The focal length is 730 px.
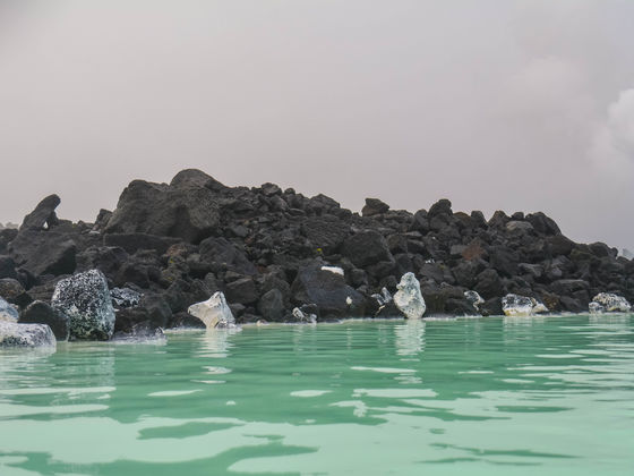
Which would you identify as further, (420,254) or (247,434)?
(420,254)

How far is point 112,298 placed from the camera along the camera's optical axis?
50.8ft

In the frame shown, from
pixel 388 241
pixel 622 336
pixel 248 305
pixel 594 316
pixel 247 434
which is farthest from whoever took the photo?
pixel 388 241

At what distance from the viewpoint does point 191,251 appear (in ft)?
73.1

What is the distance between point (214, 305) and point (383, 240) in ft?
32.2

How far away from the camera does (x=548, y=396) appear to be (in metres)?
5.11

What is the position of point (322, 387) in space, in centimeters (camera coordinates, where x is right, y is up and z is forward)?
(4, -114, 560)

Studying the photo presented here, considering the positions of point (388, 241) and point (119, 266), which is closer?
point (119, 266)

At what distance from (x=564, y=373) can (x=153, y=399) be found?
3.66 m

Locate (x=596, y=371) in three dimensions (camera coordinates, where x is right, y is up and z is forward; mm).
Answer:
(2597, -1238, 6757)

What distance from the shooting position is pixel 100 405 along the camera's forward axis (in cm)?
486

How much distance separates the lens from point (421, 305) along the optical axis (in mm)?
19346

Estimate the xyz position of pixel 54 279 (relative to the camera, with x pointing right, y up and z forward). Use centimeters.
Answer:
(-636, -100, 1785)

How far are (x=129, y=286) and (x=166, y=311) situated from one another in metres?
3.25

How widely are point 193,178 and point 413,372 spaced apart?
24358 mm

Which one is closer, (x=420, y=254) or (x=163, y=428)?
(x=163, y=428)

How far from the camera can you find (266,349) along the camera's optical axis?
9.40 meters

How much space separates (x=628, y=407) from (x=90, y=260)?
1677 centimetres

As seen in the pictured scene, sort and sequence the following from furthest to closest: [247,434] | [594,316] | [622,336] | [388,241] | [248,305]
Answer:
1. [388,241]
2. [594,316]
3. [248,305]
4. [622,336]
5. [247,434]

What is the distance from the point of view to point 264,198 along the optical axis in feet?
95.7

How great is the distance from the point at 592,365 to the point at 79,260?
15.8m

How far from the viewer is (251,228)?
26.3 metres

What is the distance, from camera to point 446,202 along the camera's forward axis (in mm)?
34556
